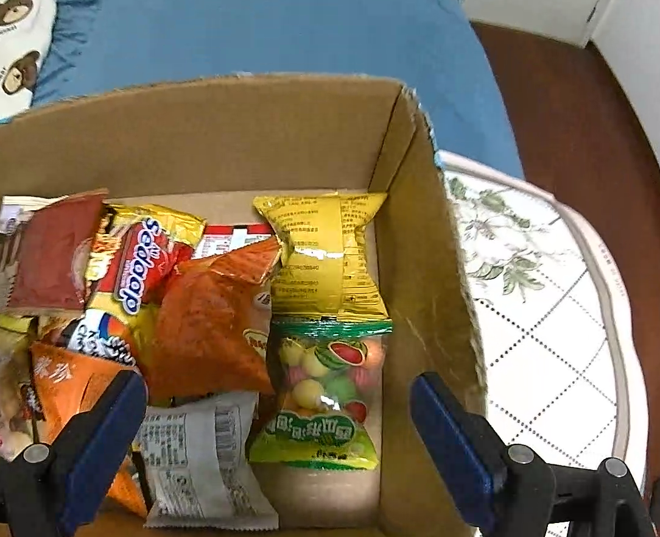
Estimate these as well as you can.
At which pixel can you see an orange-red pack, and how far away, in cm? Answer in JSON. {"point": [213, 323], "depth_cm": 17.5}
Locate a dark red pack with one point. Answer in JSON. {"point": [52, 253]}
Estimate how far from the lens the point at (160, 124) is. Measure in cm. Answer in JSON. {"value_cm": 19.6}
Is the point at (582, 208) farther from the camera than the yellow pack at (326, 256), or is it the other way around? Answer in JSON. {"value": "point at (582, 208)"}
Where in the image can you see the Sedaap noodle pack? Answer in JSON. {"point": [140, 268]}
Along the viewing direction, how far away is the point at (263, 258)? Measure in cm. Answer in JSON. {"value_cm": 19.8}
